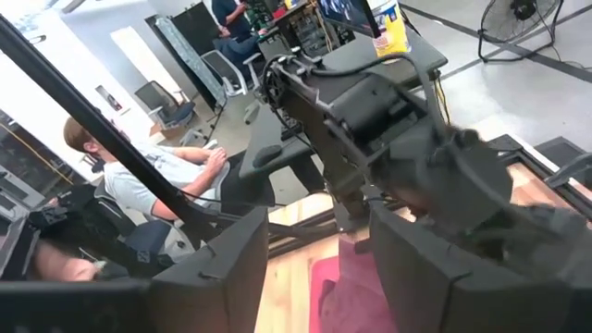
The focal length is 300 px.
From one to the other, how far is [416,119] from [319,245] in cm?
55.3

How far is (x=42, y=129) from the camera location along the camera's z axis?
14.393 ft

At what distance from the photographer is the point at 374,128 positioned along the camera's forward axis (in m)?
0.275

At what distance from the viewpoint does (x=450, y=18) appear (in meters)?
3.505

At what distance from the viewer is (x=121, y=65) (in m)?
4.737

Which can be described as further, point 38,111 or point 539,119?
point 38,111

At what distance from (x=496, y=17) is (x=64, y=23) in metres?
5.377

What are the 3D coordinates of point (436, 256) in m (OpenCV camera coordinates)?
(0.033, 0.020, 0.069)

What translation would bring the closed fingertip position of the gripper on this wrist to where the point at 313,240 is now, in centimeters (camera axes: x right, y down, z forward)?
(4.2, 16.6, 67.0)

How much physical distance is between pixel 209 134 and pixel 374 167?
4707mm

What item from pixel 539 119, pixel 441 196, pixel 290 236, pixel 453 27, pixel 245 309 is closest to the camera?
pixel 245 309

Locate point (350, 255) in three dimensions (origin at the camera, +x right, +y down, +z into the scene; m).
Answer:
(0.106, 0.160, 0.552)

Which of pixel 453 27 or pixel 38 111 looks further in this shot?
pixel 38 111

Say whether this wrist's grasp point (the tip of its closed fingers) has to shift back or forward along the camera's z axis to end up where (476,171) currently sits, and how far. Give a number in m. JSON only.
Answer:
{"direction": "forward", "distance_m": 0.094}

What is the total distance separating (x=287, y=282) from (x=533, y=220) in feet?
1.950

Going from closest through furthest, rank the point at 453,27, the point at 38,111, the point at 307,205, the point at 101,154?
the point at 307,205 → the point at 101,154 → the point at 453,27 → the point at 38,111

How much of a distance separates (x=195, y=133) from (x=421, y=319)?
4924mm

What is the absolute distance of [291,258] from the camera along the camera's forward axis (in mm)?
776

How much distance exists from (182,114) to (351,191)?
4.543m

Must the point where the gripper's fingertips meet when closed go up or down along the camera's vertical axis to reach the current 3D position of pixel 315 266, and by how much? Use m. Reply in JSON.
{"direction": "down", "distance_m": 0.206}

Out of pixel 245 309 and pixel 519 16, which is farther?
pixel 519 16

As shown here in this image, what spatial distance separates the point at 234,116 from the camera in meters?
4.815

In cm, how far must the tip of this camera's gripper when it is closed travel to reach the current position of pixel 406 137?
15.9

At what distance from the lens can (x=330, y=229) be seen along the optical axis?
2.514 ft

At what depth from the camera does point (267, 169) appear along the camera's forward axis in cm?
109.0

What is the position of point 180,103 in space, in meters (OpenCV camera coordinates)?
(-1.839, -1.078, 4.917)

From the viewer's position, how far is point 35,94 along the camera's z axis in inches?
167.76
